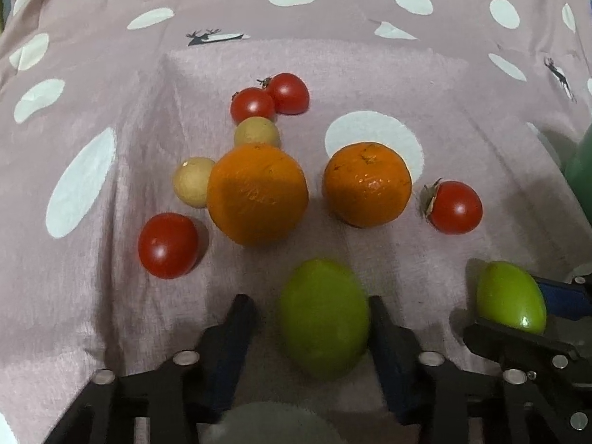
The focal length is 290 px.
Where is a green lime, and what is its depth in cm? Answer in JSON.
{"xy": [323, 300], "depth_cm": 10.0}
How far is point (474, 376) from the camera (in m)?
0.067
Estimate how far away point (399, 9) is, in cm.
33.8
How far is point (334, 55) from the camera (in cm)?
20.1
